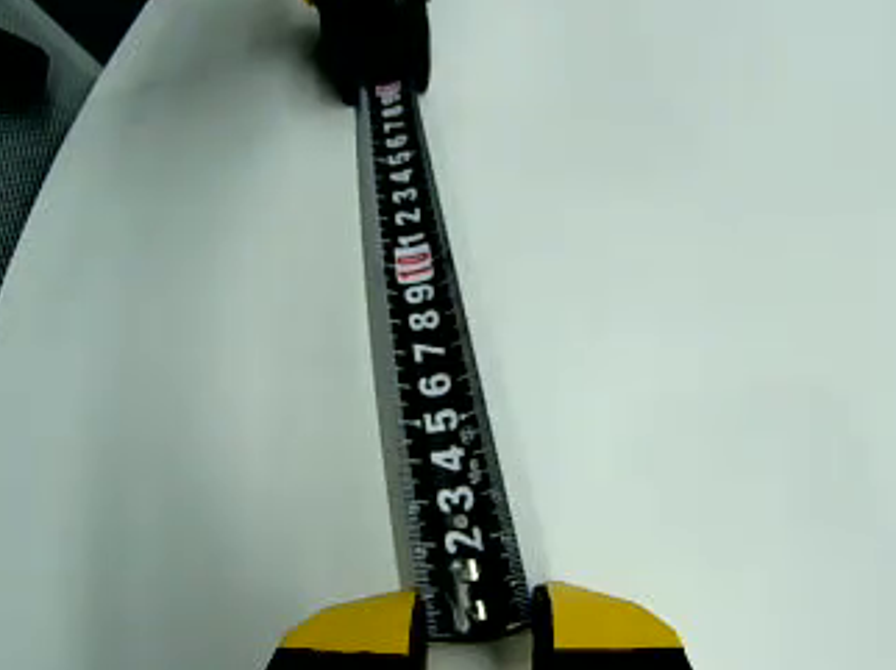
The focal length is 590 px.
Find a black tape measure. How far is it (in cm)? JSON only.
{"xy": [441, 460], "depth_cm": 13.5}
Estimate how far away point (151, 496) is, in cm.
13.8
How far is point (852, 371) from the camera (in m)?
0.15
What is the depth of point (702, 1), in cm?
29.1
